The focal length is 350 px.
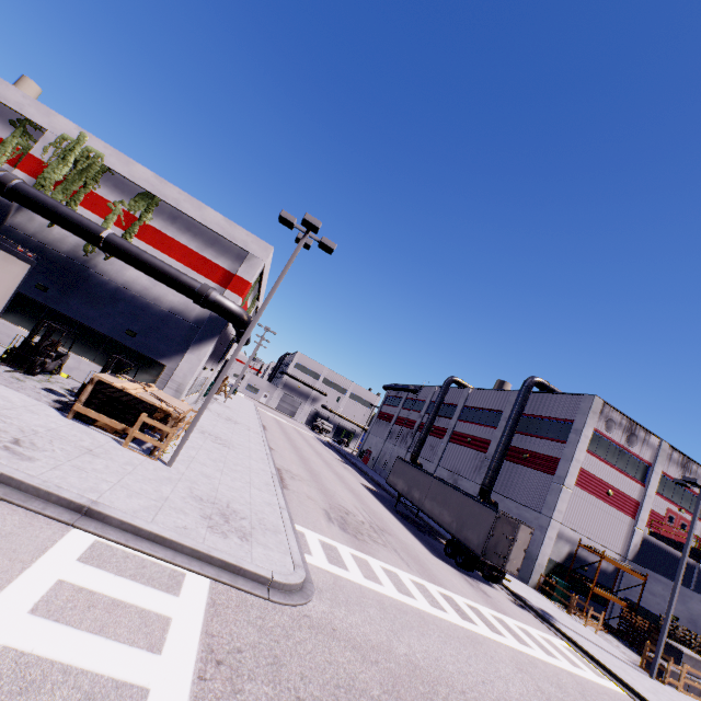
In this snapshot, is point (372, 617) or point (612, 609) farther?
point (612, 609)

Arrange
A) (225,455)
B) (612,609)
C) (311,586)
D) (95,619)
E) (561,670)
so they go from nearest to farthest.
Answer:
1. (95,619)
2. (311,586)
3. (561,670)
4. (225,455)
5. (612,609)

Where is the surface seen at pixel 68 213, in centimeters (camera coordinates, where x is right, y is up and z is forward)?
(-1310, 639, 1628)

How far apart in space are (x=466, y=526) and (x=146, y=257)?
23422mm

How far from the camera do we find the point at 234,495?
40.4 feet

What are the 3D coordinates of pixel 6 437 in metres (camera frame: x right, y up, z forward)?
(-8.12, -2.05, 8.27)

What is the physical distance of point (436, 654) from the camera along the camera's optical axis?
925 cm

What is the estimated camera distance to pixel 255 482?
15.2 metres

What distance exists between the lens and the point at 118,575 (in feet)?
20.4

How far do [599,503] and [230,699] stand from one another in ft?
102

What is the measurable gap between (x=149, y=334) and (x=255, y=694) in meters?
16.8

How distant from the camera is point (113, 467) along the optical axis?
9.63 metres

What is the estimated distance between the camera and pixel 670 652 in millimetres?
18203

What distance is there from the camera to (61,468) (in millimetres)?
8203

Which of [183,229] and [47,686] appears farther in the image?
[183,229]

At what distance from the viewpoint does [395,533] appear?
2069 cm

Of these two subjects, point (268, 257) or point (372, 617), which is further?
point (268, 257)

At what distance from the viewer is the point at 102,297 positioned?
17688mm

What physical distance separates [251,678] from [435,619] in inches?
322

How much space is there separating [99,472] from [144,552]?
2.98 meters

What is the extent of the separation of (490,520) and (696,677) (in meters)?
12.1

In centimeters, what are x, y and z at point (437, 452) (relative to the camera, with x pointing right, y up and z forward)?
(1039, -1222, 4181)

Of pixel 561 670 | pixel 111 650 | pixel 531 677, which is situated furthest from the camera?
pixel 561 670
